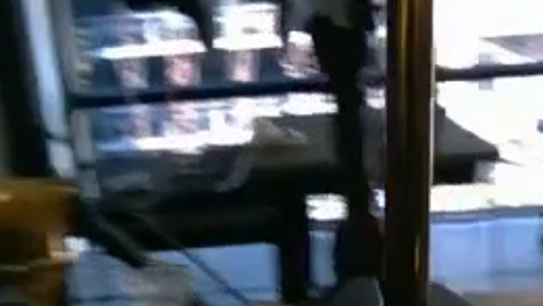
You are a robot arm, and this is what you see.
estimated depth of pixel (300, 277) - 1.2 meters
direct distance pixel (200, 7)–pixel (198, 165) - 1.1 meters
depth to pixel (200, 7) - 0.4 meters
